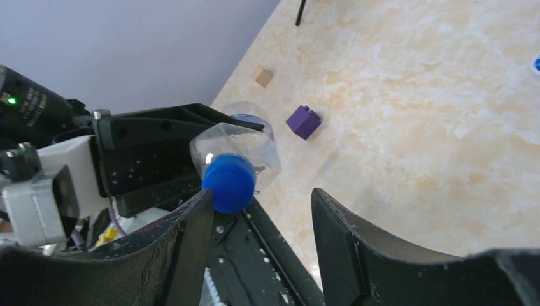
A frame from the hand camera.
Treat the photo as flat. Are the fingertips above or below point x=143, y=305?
above
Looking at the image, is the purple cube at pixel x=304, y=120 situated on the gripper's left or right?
right
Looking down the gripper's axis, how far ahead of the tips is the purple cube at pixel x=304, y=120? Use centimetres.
23.3 centimetres
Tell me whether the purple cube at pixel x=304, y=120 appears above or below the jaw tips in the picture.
above
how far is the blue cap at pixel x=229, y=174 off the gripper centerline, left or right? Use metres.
0.018 metres to the left
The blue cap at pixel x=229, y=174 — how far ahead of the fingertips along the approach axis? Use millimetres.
8 millimetres
